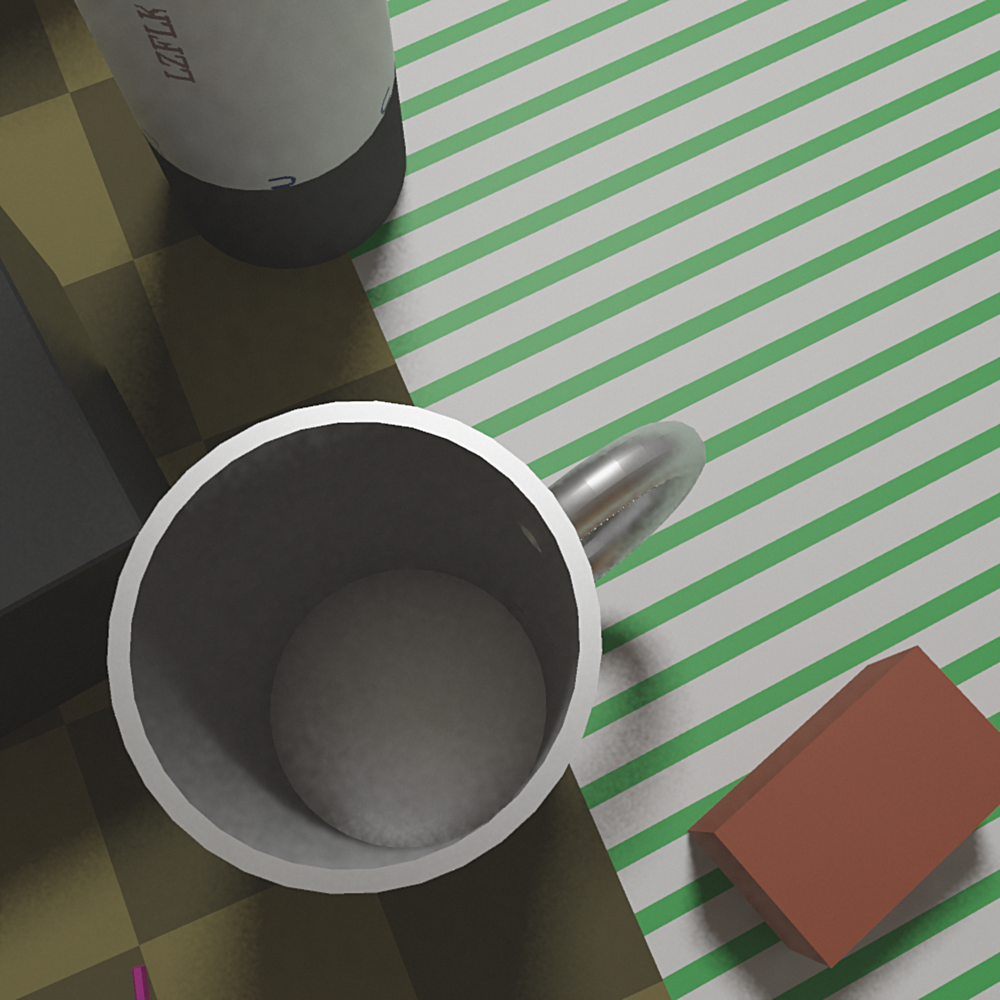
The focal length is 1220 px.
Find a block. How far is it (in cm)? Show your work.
Position in the image: (857, 805)
Endpoints: (795, 732), (926, 875)
Size in pixels = sqrt((926 - 795)**2 + (875 - 732)**2) = 194 px
Physical size ~ 4.0 cm
Distance = focal length * physical size / size in pixels = 1220 * 4.0 / 194 = 25.2 cm
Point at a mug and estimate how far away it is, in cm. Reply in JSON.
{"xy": [373, 636], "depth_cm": 27.8}
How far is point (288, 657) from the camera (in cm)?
27.7
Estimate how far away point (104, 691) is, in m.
0.279
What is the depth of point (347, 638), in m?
0.278
